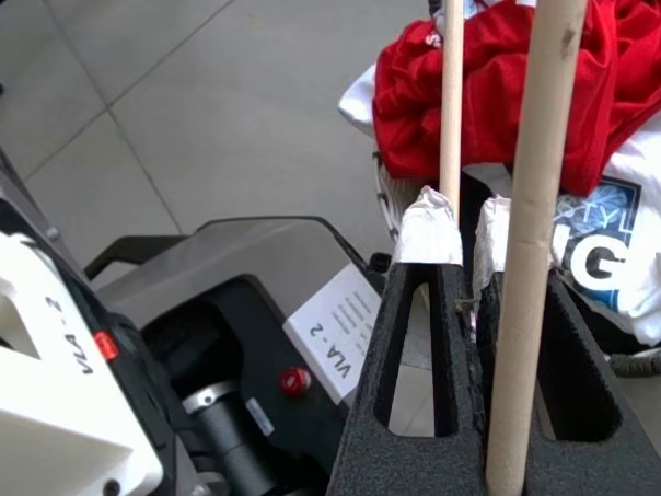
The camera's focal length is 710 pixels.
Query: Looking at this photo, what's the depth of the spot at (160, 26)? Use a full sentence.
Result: The estimated depth of the spot at (160, 26) from the camera is 124.9 cm.
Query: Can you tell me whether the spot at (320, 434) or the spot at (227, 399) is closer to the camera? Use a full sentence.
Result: For the spot at (320, 434) versus the spot at (227, 399), closer to the camera is the spot at (320, 434).
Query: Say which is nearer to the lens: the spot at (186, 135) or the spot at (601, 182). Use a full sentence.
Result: Between the spot at (186, 135) and the spot at (601, 182), the one that comes first in depth is the spot at (601, 182).
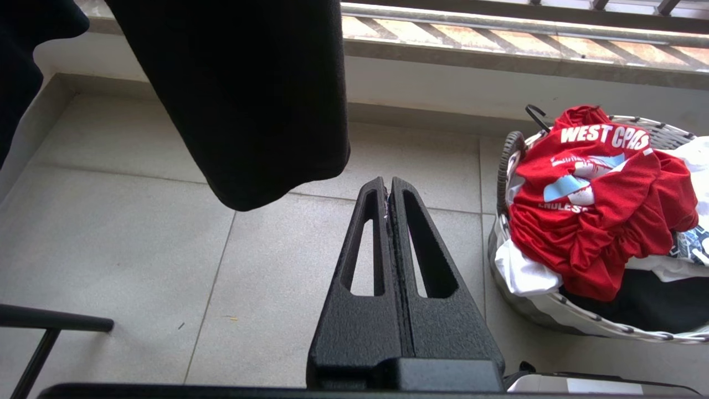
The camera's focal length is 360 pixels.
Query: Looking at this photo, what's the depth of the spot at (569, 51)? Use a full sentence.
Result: The estimated depth of the spot at (569, 51) from the camera is 72.3 cm.
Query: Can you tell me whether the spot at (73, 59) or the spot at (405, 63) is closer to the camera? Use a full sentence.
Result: For the spot at (73, 59) versus the spot at (405, 63), closer to the camera is the spot at (405, 63).
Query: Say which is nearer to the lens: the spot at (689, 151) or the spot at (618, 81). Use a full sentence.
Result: Between the spot at (689, 151) and the spot at (618, 81), the one that comes first in depth is the spot at (689, 151).
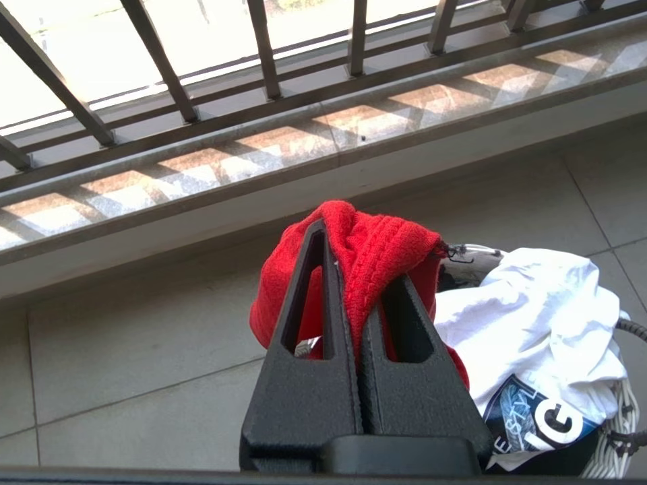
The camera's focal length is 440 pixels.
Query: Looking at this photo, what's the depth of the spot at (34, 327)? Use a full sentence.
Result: The estimated depth of the spot at (34, 327) from the camera is 85.7 cm.
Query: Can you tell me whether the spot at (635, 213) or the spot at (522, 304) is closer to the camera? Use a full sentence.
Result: For the spot at (635, 213) versus the spot at (522, 304), closer to the camera is the spot at (522, 304).
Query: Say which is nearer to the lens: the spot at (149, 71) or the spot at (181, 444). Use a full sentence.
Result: Between the spot at (149, 71) and the spot at (181, 444), the one that comes first in depth is the spot at (149, 71).
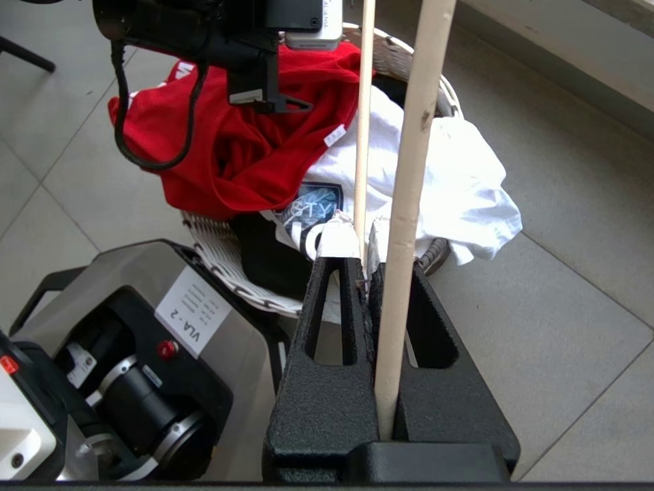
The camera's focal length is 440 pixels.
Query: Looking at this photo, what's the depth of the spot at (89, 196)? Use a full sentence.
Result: The estimated depth of the spot at (89, 196) from the camera is 105.5 cm.
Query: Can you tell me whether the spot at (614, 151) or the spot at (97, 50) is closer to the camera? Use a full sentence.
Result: For the spot at (614, 151) versus the spot at (97, 50), closer to the camera is the spot at (614, 151).
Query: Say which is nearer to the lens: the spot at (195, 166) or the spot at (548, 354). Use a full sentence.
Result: Between the spot at (195, 166) and the spot at (548, 354), the one that comes first in depth is the spot at (195, 166).
